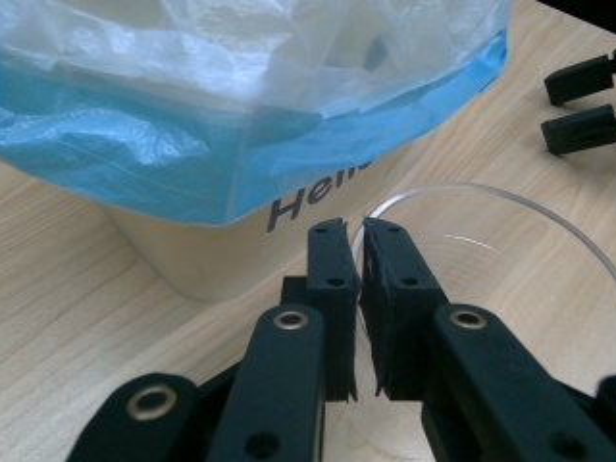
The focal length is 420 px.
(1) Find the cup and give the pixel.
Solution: (518, 280)
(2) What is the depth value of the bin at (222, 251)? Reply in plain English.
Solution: Depth: 0.163 m.
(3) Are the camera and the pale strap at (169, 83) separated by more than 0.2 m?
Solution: The camera can't see the pale strap from here.
